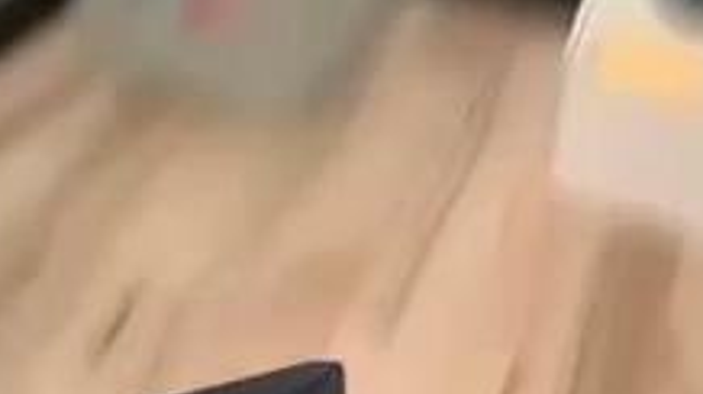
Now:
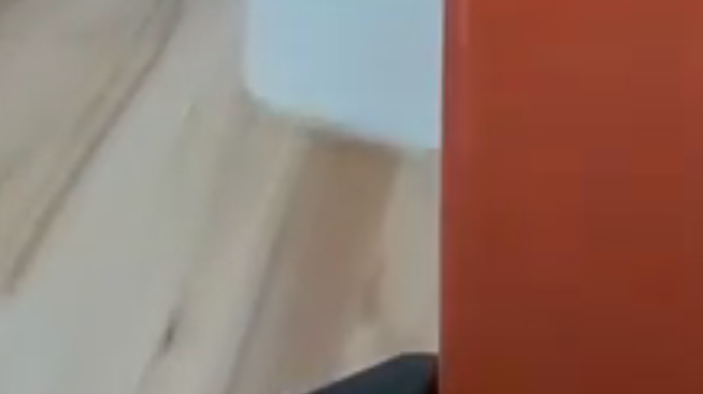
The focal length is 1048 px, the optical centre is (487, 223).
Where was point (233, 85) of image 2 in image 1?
[541, 179]
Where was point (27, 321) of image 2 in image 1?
[401, 364]
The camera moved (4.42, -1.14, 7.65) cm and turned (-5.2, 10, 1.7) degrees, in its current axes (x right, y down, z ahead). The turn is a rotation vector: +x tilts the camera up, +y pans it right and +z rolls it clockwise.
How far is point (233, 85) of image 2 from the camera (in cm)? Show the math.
Match in image 1: (541, 179)
Lens distortion: small
Corrected for the turn = (541, 179) rotated by (5.2, -10, -1.7) degrees = (354, 83)
Shift in x = 354 - 233 = 121 px
Pixels from centre = 354 - 487 = -133 px
Depth = (focal length * move right - pixels from centre * move ahead) / shift = (1048 * 4.42 - (-133) * 7.65) / 121 = (4632.16 - (-1017.45)) / 121 = 5649.61 / 121 = 46.7 cm
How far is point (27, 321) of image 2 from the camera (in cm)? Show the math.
Match in image 1: (401, 364)
Lens distortion: small
Corrected for the turn = (401, 364) rotated by (5.2, -10, -1.7) degrees = (217, 276)
Shift in x = 217 - 27 = 190 px
Pixels from centre = 217 - 487 = -270 px
Depth = (focal length * move right - pixels from centre * move ahead) / shift = (1048 * 4.42 - (-270) * 7.65) / 190 = (4632.16 - (-2065.5)) / 190 = 6697.66 / 190 = 35.3 cm
